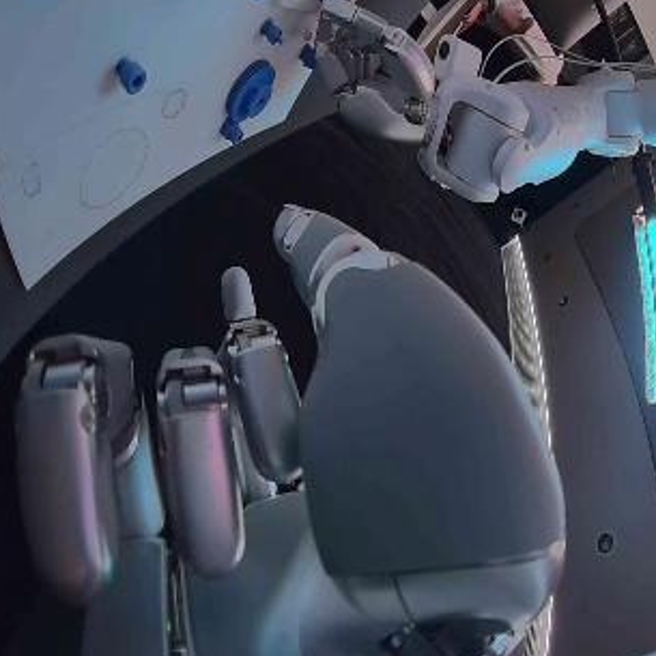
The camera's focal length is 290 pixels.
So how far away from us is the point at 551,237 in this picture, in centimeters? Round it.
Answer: 213 centimeters
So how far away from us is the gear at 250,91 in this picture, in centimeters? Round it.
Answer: 25 centimeters
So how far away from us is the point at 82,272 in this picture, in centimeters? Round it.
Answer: 24 centimeters
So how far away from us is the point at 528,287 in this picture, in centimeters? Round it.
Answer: 210 centimeters
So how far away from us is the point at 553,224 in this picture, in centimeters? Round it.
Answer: 217 centimeters
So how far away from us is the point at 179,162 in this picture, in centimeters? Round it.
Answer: 26 centimeters
